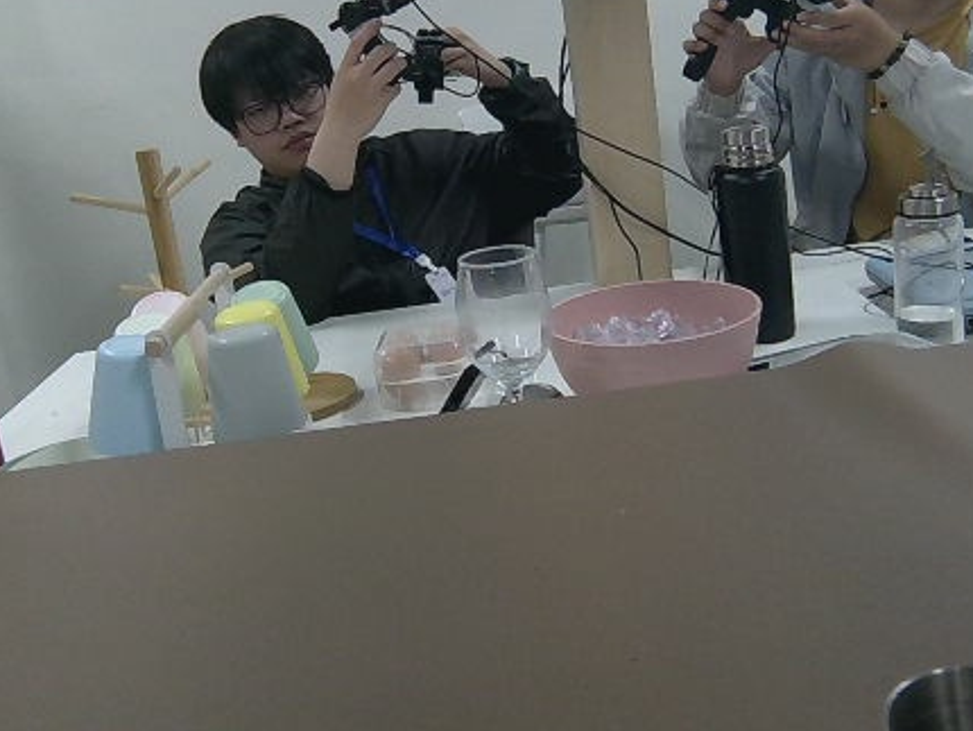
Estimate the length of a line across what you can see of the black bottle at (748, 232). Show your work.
True span ≈ 6.6 cm
Edges: (721, 234), (786, 230)
Span in the image = √((786 − 721)² + (234 − 230)²) = 65 px
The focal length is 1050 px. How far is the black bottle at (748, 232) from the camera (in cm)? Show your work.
Depth = focal length × true span / span in the image = 1050 × 6.6 / 65 = 106.6 cm
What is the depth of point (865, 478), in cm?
58.2
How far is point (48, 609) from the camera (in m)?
0.568
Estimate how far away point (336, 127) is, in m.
1.355
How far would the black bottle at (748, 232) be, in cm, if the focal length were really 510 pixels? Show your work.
Depth = focal length × true span / span in the image = 510 × 6.6 / 65 = 51.8 cm
